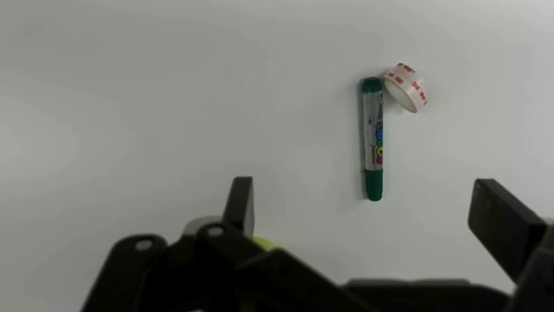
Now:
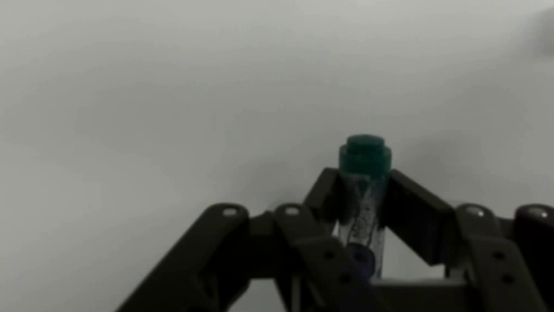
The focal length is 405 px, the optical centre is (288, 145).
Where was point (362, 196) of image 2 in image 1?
on the gripper
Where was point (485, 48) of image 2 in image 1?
[344, 83]
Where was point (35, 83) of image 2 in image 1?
[74, 61]
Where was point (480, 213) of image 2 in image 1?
on the gripper
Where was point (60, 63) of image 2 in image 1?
[94, 51]
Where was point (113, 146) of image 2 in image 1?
[122, 107]
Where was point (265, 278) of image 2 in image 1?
on the gripper
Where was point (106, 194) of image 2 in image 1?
[113, 136]
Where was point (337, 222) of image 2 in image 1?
on the gripper
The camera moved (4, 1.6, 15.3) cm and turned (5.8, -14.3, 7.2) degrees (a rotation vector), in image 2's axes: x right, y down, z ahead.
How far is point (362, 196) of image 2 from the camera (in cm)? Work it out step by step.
Match in image 1: it moves with the camera, so can't triangulate
Estimated depth ≈ 15.2 cm
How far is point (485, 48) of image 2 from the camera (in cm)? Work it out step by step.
Match in image 1: (344, 83)
Lens distortion: small
With the camera's turn undone = (344, 83) rotated by (-5.8, 14.3, -7.2) degrees = (445, 108)
Parallax in y = 108 - 48 = 60 px
Pixels from centre = 108 - 145 = -37 px
Depth = (focal length * move down - pixels from centre * move ahead) / parallax = (405 * 1.6 - (-37) * 15.3) / 60 = (648 - (-566.1)) / 60 = 1214.1 / 60 = 20.2 cm
